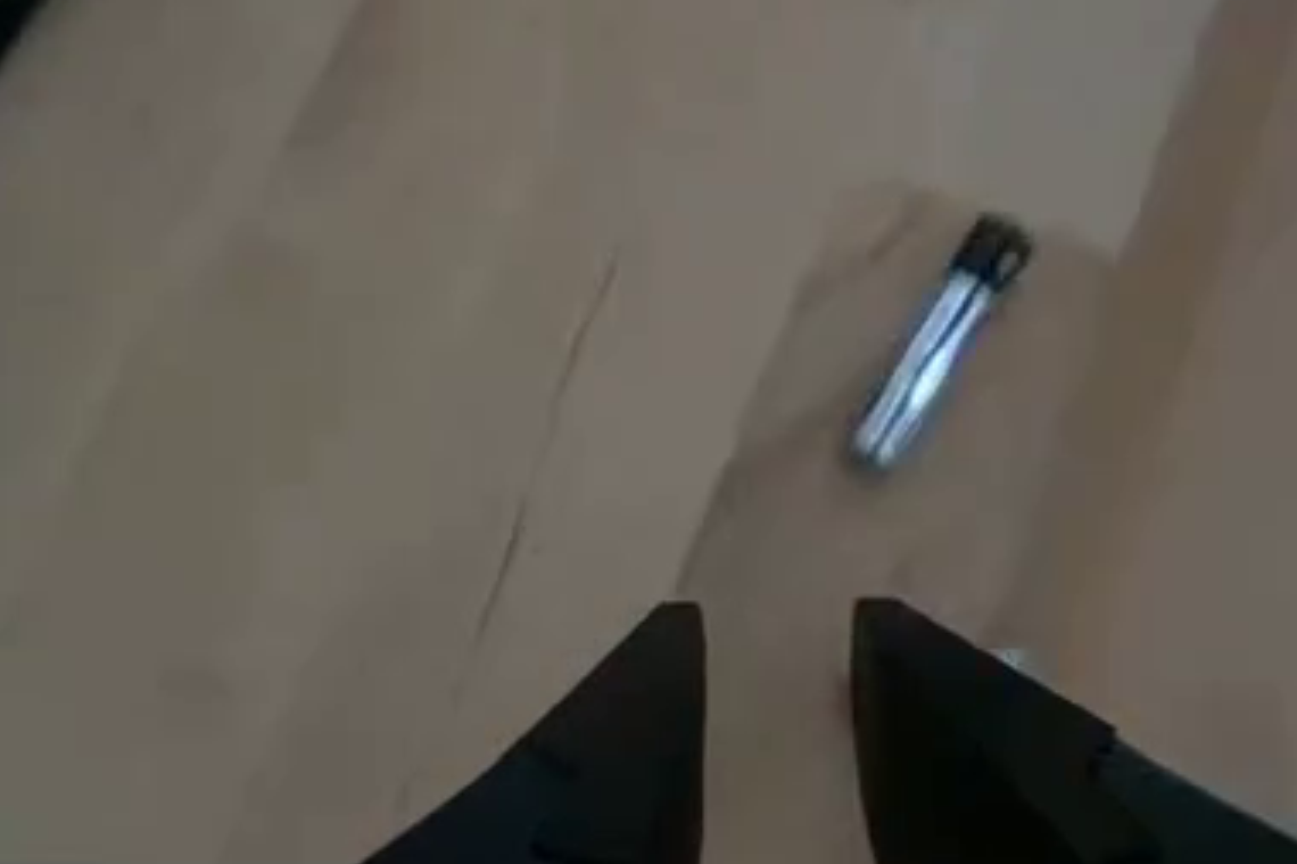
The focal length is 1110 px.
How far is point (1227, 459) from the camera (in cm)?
16.8
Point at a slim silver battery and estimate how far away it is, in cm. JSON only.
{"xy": [994, 254], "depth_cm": 16.9}
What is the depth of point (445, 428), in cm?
17.5
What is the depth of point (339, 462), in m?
0.174
